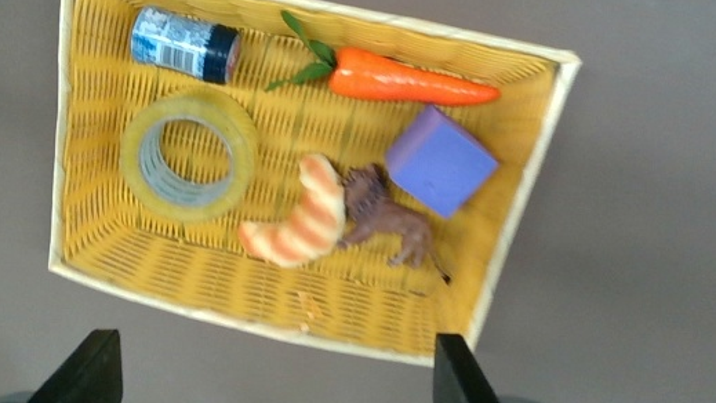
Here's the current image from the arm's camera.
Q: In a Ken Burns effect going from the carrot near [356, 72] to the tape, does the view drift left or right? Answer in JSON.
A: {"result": "left"}
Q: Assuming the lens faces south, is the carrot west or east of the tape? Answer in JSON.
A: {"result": "west"}
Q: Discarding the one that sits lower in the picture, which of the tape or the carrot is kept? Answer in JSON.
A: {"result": "the carrot"}
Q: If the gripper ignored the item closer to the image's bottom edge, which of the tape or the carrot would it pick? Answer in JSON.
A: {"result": "the carrot"}
